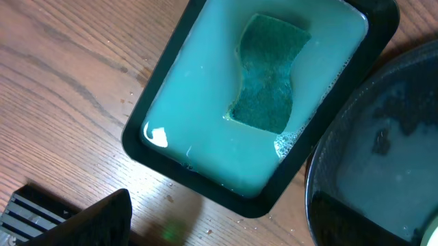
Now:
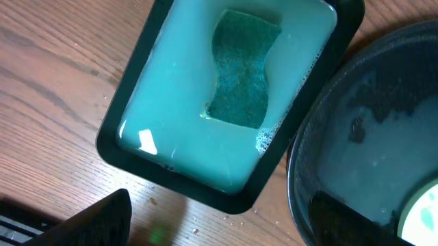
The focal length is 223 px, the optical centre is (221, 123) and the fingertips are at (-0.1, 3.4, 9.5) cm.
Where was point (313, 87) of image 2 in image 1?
[339, 96]
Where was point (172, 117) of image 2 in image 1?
[195, 117]
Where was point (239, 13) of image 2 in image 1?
[270, 18]
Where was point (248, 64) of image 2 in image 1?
[275, 69]
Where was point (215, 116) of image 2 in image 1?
[238, 119]
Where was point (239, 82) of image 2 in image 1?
[264, 86]
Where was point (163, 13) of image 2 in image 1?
[194, 15]
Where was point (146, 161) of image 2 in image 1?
[166, 159]
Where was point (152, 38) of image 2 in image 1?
[182, 39]
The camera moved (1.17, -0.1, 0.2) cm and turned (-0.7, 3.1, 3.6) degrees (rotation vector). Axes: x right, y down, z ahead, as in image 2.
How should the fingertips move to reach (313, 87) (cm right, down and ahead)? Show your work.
In image 1: (339, 96)
Lens distortion: small
With the camera's turn undone = (339, 96) rotated by (0.7, -3.1, -3.6) degrees = (322, 87)
Shift in x = 322 - 313 = 9 px, too small to triangulate
Depth ≈ 25.8 cm
Right of the camera ≈ 10.8 cm
Down from the camera ≈ -4.2 cm
From the fingertips = (right, down, depth) - fingertips = (10.8, -4.2, 25.8) - (-0.1, 3.4, 9.5) = (10.9, -7.6, 16.3) cm
Between the fingers? no
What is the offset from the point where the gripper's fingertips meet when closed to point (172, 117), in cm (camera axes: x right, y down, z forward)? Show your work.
In image 1: (195, 117)
Lens distortion: small
With the camera's turn undone = (195, 117) rotated by (0.7, -3.1, -3.6) degrees = (182, 116)
Shift in x = 182 - 172 = 10 px
Pixels from centre = 182 - 221 = -39 px
Depth = (focal length × move right - pixels from centre × move ahead) / shift = (223 × 1.17 - (-39) × 0.2) / 10 = (260.91 - (-7.8)) / 10 = 268.71 / 10 = 26.9 cm
Right of the camera = (x - centre x) × depth / focal length = (172 - 221) × 26.9 / 223 = -5.9 cm
Down from the camera = (y - centre y) × depth / focal length = (117 - 123) × 26.9 / 223 = -0.7 cm
From the fingertips = (right, down, depth) - fingertips = (-5.9, -0.7, 26.9) - (-0.1, 3.4, 9.5) = (-5.8, -4.1, 17.4) cm
Between the fingers? no
